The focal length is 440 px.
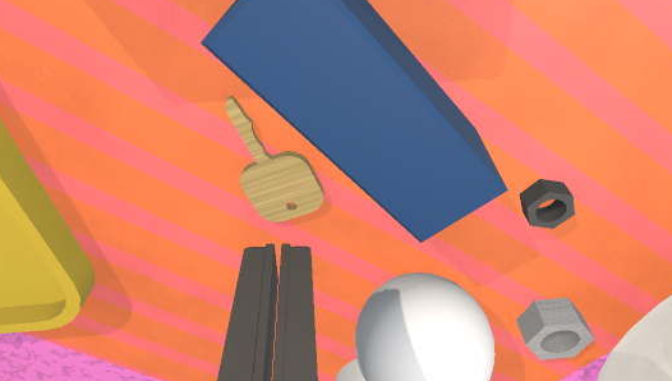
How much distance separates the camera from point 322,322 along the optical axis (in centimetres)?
21.6

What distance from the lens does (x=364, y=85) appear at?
0.332 ft

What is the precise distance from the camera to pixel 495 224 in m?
0.18

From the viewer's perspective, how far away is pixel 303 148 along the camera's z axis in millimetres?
157

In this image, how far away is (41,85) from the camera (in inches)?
5.62

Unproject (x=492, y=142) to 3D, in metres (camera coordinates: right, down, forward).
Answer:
(0.055, -0.017, 0.154)

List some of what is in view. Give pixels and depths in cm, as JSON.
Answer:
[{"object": "nut", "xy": [549, 211], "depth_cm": 16.8}, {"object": "ball", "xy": [424, 347], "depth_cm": 15.3}, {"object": "block", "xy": [354, 90], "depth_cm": 10.2}, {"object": "key", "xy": [275, 175], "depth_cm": 16.0}]

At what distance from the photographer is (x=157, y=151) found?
0.16m

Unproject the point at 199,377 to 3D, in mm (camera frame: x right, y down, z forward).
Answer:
(-75, 103, 247)

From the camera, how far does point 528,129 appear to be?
0.15 metres

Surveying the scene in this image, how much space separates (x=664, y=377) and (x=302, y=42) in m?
0.25

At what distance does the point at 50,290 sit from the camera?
0.20 meters
